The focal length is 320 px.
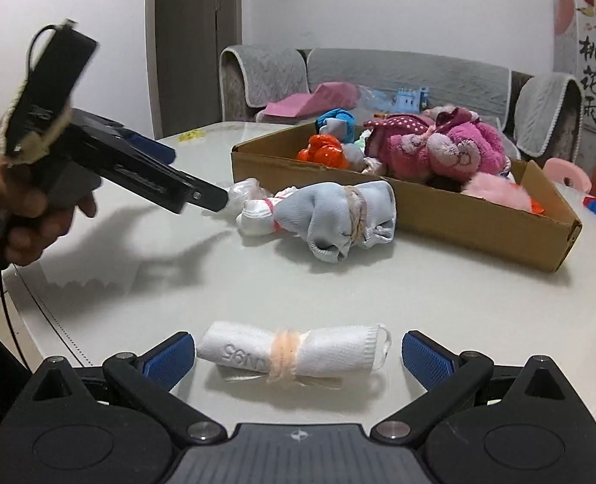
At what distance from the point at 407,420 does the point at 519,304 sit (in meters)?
0.17

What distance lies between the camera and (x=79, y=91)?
3.646 feet

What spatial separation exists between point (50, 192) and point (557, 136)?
1293 millimetres

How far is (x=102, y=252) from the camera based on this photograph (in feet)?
0.78

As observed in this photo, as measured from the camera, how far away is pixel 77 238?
26.2cm

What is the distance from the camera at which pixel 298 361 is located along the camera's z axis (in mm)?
122

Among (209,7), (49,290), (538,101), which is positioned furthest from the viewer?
(209,7)

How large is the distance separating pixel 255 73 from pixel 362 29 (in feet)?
2.48

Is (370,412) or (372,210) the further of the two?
(372,210)

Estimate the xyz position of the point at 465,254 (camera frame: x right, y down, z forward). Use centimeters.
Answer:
(13.2, 0.8, 23.0)

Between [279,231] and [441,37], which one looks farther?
[441,37]

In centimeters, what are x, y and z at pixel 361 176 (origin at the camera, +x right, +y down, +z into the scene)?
(4.9, -5.1, 24.3)

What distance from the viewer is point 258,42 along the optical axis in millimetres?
1895

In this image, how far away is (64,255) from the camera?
235 millimetres

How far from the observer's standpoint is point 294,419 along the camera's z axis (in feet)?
0.40

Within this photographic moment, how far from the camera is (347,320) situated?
17.3 centimetres

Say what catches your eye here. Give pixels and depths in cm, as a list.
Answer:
- white table (451,296): 18.7 cm
- cardboard box (473,223): 21.7 cm
- rolled white cloth (292,350): 12.5 cm

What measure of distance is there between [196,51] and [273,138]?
2.17 metres
